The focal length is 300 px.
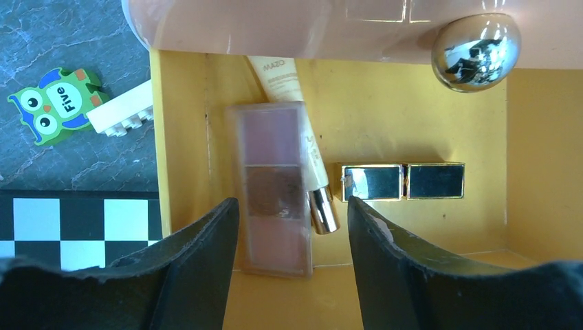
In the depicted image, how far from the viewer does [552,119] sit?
171 mm

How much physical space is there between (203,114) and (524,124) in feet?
0.669

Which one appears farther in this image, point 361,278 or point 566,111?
point 566,111

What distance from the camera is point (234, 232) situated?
134 millimetres

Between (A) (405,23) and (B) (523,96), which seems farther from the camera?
(B) (523,96)

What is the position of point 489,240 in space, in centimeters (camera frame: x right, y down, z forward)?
(13.8, 5.3, 21.1)

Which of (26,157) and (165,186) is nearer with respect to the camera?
(165,186)

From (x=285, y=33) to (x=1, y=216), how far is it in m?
0.292

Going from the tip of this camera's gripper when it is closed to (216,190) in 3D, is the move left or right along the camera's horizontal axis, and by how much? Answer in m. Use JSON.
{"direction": "left", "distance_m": 0.048}

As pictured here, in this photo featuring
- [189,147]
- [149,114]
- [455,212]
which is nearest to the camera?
[189,147]

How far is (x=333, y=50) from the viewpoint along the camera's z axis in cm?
10.5

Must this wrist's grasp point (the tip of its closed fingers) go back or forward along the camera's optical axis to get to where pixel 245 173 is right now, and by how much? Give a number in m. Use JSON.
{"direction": "forward", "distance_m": 0.035}

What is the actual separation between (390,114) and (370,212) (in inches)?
3.95

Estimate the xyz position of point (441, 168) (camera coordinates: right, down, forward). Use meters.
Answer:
(0.089, 0.002, 0.181)

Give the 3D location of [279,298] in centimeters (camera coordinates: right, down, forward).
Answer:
(-0.9, 7.5, 16.8)

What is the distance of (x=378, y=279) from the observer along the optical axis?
0.308 ft

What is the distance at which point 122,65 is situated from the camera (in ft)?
0.901

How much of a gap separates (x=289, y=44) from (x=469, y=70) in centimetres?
5.7

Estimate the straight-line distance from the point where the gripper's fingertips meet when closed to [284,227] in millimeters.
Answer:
44

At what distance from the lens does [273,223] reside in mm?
187

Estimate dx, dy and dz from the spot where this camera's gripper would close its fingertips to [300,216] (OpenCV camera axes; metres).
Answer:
(0.004, 0.013, 0.038)

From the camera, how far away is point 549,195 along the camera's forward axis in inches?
6.94

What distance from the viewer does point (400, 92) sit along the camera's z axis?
195mm

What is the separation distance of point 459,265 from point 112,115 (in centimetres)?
27.2

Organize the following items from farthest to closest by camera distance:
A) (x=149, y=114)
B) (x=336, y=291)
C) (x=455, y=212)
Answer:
(x=149, y=114) > (x=455, y=212) > (x=336, y=291)

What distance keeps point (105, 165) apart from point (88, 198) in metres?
0.043

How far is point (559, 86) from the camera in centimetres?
16.4
